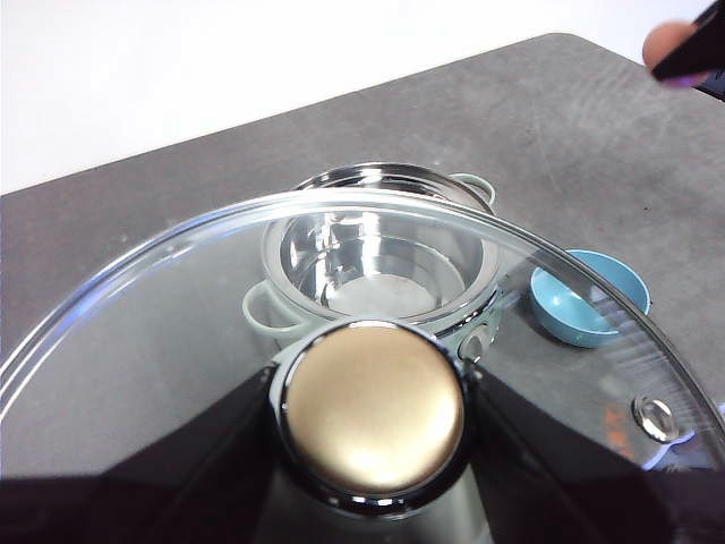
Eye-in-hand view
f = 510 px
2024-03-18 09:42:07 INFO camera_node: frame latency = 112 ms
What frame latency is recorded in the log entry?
112 ms
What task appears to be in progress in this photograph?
A lid appears to be being placed on or removed from a pot.
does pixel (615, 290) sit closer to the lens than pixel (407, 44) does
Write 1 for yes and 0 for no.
1
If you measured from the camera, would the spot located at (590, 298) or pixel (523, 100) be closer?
spot located at (590, 298)
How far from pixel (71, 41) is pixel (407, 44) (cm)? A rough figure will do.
57
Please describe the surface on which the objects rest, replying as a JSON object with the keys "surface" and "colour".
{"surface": "tabletop", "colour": "grey"}
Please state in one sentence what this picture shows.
A transparent lid with a gold-topped knob is seen up close in front of an open metal pot with pale green handles, with a blue bowl nearby on a grey surface.
